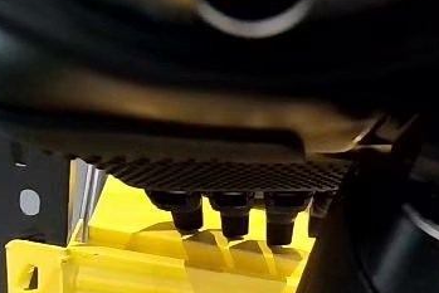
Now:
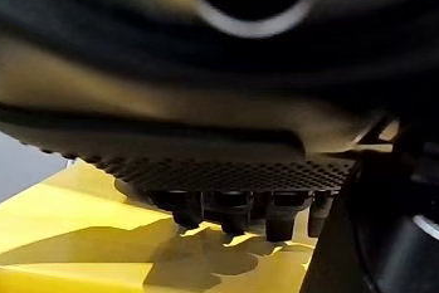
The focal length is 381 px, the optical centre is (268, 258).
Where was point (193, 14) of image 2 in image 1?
on the gripper
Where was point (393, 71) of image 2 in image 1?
on the gripper
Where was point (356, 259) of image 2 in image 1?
on the gripper
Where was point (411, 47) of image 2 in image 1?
on the gripper
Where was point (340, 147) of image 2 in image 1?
on the gripper
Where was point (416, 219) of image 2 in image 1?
on the gripper
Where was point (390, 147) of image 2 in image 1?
on the gripper
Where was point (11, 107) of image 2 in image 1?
on the gripper
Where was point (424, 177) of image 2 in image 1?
on the gripper
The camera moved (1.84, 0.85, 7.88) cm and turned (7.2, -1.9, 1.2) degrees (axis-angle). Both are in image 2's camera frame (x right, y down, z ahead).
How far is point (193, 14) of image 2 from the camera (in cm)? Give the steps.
Match in image 1: it moves with the camera, so can't triangulate
Depth: about 4.9 cm
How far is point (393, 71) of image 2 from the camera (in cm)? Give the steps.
Match in image 1: it moves with the camera, so can't triangulate
Depth: about 5.2 cm
